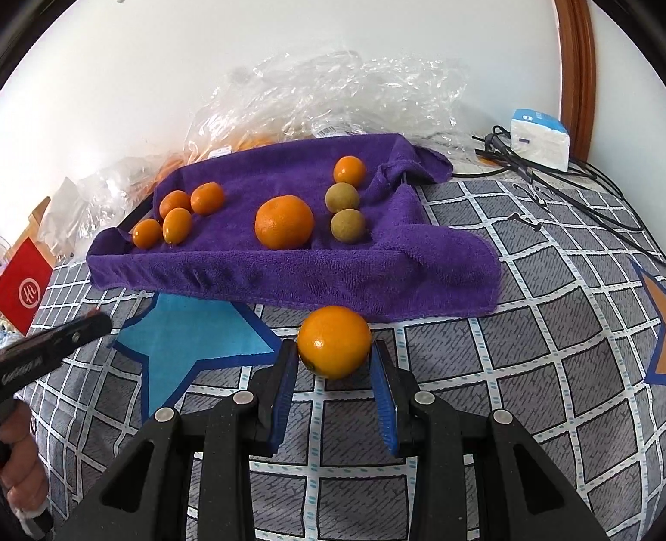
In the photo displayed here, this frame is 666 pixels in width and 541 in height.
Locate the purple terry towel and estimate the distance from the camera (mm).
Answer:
(286, 267), 142 mm

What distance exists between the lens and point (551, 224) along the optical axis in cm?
16.7

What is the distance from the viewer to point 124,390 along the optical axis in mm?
129

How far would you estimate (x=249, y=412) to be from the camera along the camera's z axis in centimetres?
6.9

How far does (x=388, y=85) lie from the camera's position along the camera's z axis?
0.967 feet

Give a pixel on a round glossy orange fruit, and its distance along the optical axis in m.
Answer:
[334,341], 0.105 m

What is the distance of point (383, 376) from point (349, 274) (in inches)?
2.32

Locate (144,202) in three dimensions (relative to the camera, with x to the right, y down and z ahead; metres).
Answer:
(-0.254, -0.094, 0.285)

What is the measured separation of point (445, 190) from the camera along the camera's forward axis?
0.731 feet

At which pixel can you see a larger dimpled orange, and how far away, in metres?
(284, 222), 0.172 metres

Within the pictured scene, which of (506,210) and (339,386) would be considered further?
(506,210)

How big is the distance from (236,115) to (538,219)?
43.0cm

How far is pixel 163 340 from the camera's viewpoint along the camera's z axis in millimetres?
158

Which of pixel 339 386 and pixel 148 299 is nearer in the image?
pixel 339 386

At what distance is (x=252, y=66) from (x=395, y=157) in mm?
331

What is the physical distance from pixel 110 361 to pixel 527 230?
1.113ft

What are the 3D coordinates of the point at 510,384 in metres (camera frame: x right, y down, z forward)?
(0.086, 0.054, 0.099)

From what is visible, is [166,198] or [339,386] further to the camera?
[166,198]

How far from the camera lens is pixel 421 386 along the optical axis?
112 millimetres

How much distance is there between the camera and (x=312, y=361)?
0.346ft
